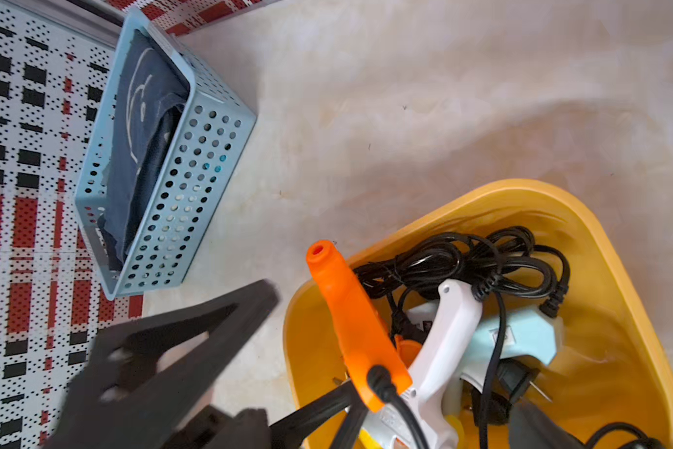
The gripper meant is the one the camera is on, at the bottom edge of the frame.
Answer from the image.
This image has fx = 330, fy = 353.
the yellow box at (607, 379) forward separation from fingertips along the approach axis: 3.6 in
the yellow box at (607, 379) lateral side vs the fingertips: right
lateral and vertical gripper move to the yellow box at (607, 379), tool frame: right 5.6 in, down 3.0 in
